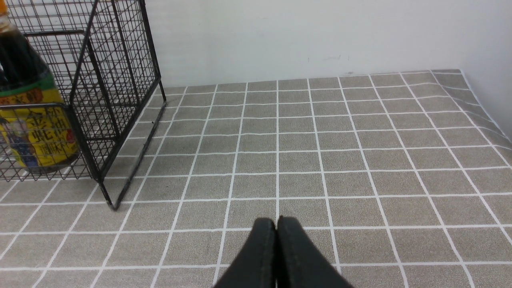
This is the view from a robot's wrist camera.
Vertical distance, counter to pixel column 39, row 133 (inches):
3.4
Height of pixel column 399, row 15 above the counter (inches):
3.4
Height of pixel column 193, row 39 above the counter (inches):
2.9
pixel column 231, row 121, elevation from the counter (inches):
0.0
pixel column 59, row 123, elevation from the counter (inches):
3.5
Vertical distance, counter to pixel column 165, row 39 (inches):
3.0
